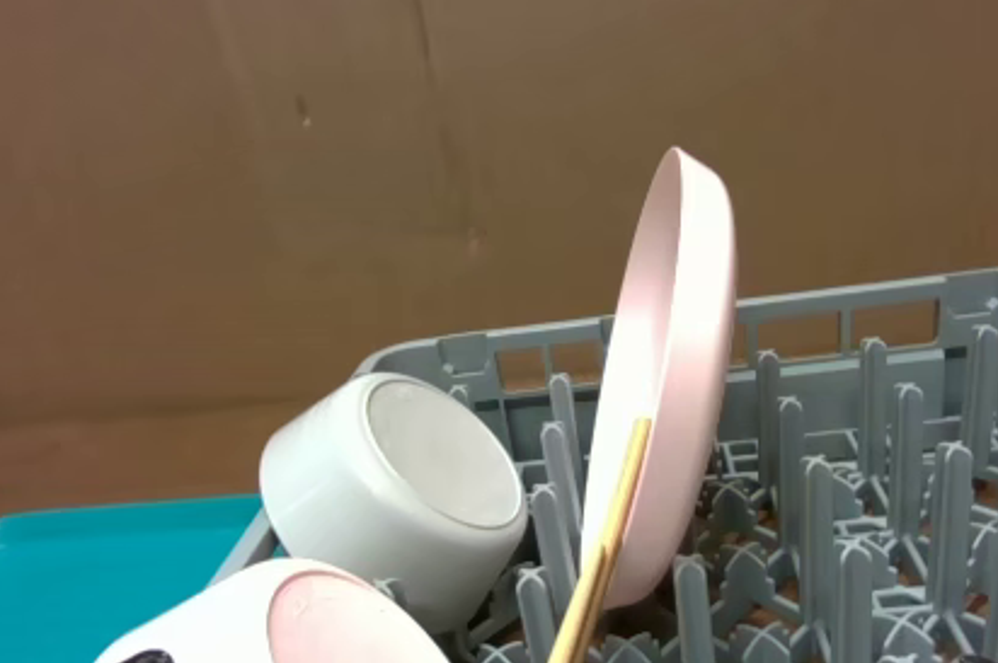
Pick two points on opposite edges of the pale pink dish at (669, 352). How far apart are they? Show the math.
Real span ≈ 14.9 cm
Edge pixels: (619, 605), (706, 169)
Apparent span = √((706 − 619)² + (605 − 169)²) = 445 px
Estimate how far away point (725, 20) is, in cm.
50.7
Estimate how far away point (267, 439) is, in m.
0.630
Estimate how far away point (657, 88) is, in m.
0.531
